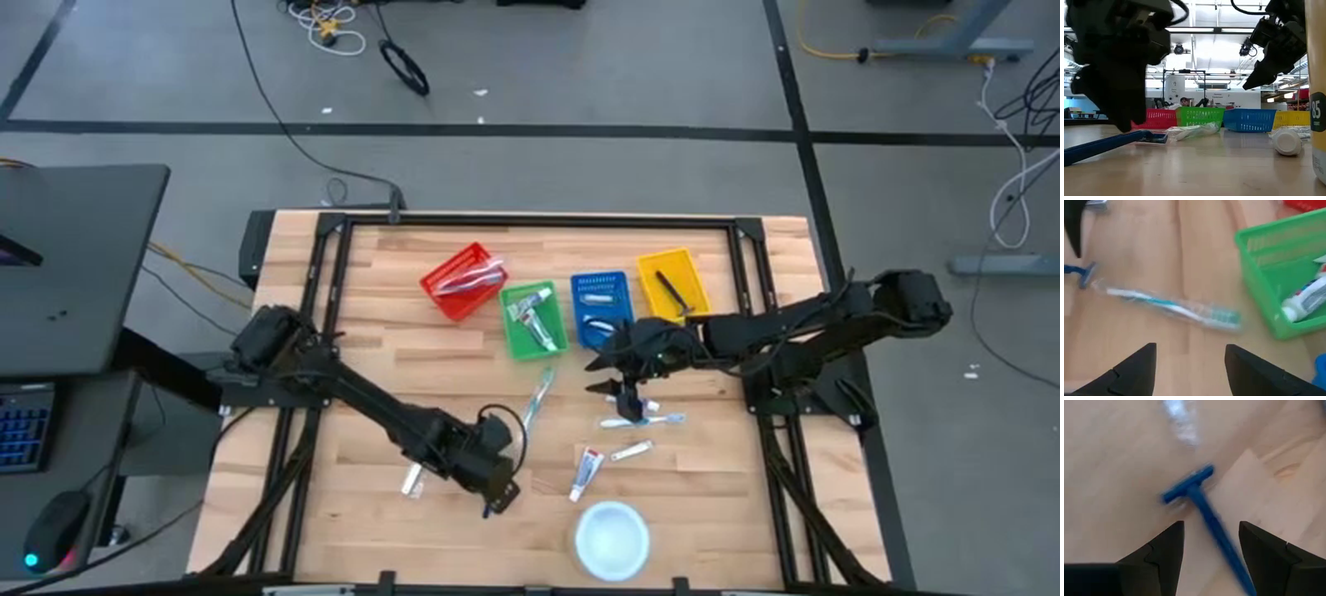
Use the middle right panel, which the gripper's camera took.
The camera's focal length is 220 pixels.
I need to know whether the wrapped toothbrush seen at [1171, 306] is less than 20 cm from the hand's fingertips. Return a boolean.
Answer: true
